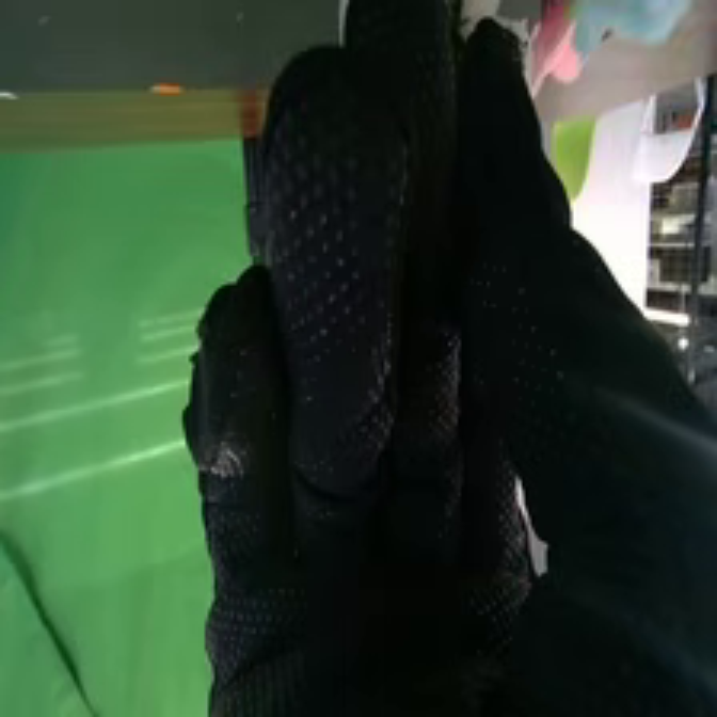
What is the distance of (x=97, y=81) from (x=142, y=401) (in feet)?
3.56

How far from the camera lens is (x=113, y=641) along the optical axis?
3.970 feet

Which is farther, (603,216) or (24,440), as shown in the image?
(603,216)

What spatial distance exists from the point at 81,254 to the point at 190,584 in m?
0.70

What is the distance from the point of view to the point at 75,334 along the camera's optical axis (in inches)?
41.54

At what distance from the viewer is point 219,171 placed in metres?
1.13

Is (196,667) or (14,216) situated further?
(196,667)

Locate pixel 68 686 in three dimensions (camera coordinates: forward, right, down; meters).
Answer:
(1.166, -0.952, 0.604)

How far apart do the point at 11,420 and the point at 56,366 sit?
0.465ft

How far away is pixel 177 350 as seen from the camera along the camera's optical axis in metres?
1.16

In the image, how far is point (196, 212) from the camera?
112.3cm

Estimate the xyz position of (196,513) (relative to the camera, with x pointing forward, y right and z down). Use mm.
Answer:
(1255, -576, 309)

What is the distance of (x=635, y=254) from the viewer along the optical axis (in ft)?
8.59

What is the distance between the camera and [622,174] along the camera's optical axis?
99.16 inches

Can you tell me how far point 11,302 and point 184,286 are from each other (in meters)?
0.43

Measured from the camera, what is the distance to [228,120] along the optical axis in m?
0.32

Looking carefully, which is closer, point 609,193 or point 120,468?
point 120,468
